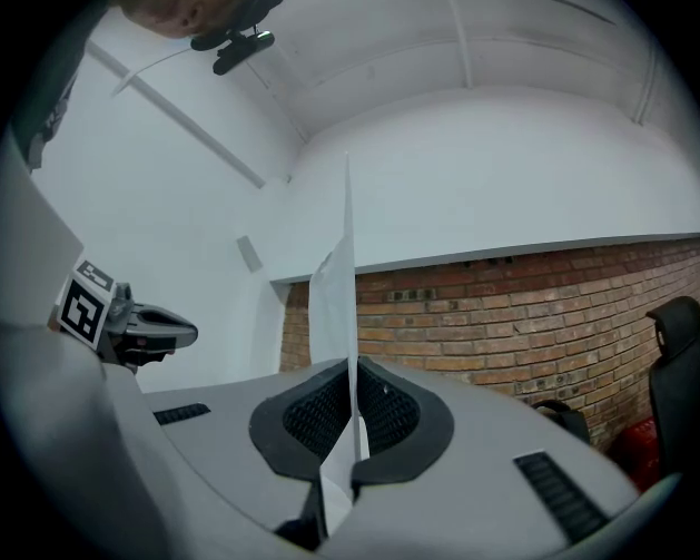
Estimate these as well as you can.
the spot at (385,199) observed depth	0.77 meters
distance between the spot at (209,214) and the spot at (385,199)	1.02 meters
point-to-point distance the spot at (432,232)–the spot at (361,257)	0.31 meters
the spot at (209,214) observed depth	0.81 meters
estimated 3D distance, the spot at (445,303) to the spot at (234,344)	1.15 meters
